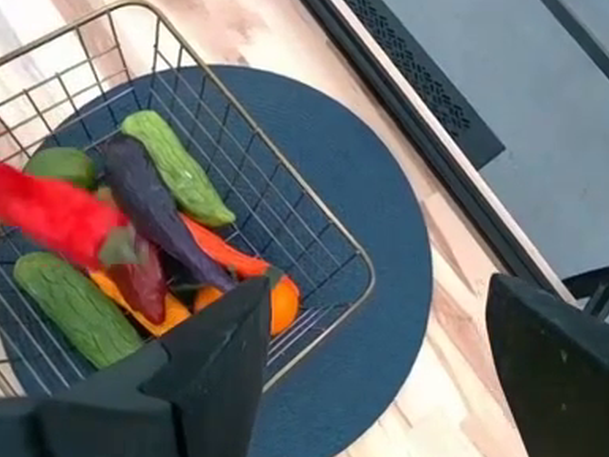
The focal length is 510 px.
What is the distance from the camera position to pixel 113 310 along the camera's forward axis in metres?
0.405

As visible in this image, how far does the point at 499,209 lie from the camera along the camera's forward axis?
519 mm

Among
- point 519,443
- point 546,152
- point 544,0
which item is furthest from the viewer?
point 544,0

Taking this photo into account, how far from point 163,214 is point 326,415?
21.7cm

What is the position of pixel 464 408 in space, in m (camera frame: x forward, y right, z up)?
(0.465, 0.147, -0.166)

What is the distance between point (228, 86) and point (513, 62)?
1440 millimetres

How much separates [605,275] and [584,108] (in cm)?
139.3

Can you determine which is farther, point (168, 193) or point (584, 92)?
point (584, 92)

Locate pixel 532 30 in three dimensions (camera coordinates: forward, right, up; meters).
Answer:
(1.712, 0.796, 0.691)

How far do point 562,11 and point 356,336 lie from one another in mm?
1806

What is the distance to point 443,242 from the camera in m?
0.510

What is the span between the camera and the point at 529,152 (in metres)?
1.559

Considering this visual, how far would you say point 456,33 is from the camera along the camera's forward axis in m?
1.646

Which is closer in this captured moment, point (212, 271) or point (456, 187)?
point (212, 271)

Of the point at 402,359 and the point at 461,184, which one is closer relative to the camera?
the point at 402,359

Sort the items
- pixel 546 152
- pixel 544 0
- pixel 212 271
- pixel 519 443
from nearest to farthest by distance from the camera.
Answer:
pixel 212 271 → pixel 519 443 → pixel 546 152 → pixel 544 0

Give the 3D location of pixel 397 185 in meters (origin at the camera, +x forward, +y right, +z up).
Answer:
(0.513, 0.095, 0.043)

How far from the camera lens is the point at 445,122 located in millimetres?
872

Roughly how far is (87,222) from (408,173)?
0.343 metres

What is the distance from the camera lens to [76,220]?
267mm

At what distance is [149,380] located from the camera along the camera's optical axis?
64 millimetres

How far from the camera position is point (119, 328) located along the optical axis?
15.75 inches

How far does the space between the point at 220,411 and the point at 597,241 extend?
1.701 m
